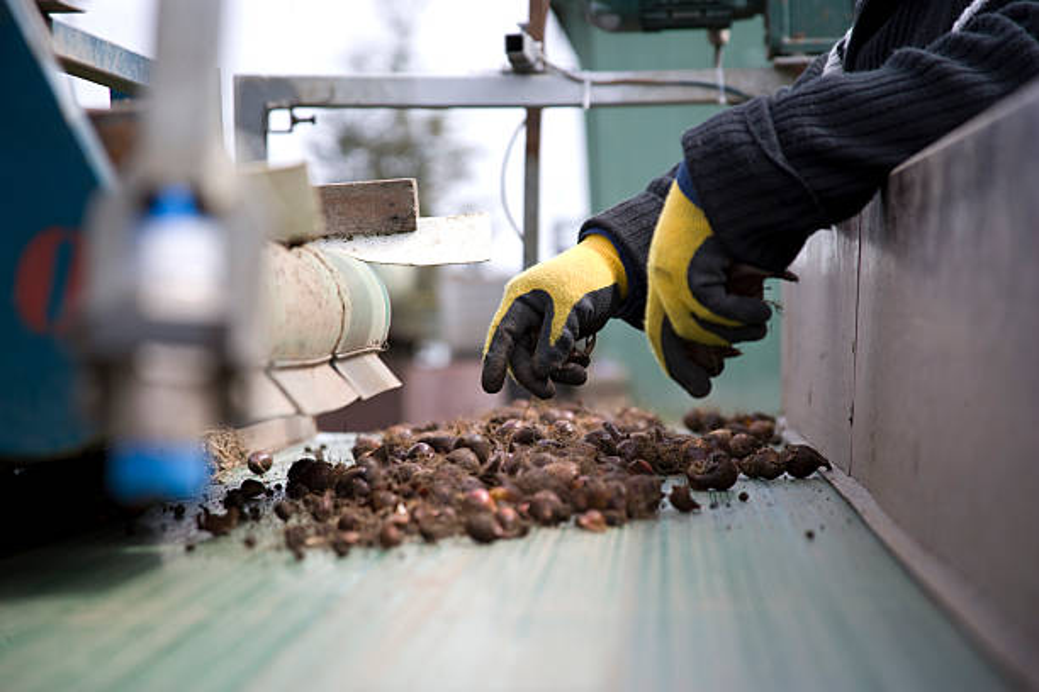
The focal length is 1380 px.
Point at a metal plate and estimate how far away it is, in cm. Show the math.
Location: (425, 243)
Edge pixels: (318, 248), (489, 236)
Size in the image = sqrt((489 - 318)**2 + (248 - 236)**2) = 171 px
Actual size ~ 14.5 cm
Depth = focal length * actual size / size in the image = 1380 * 14.5 / 171 = 117.0 cm
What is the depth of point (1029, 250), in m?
0.738
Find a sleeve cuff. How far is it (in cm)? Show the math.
Location: (630, 272)
Edge pixels: (601, 228), (640, 328)
Size in the image = sqrt((640 - 601)**2 + (328 - 228)**2) = 107 px
Actual size ~ 9.3 cm
Depth = focal length * actual size / size in the image = 1380 * 9.3 / 107 = 119.9 cm
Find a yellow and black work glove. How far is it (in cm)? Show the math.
Location: (695, 294)
Edge pixels: (679, 167), (708, 390)
Size in the image = sqrt((708 - 679)**2 + (390 - 167)**2) = 225 px
Actual size ~ 16.6 cm
Depth = focal length * actual size / size in the image = 1380 * 16.6 / 225 = 101.8 cm
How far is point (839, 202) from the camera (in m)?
0.966
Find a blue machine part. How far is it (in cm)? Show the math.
Location: (157, 470)
Edge pixels: (106, 472), (207, 468)
Size in the image = sqrt((207 - 106)**2 + (472 - 468)**2) = 101 px
Actual size ~ 4.9 cm
Depth = focal length * actual size / size in the image = 1380 * 4.9 / 101 = 67.0 cm
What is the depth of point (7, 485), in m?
0.973
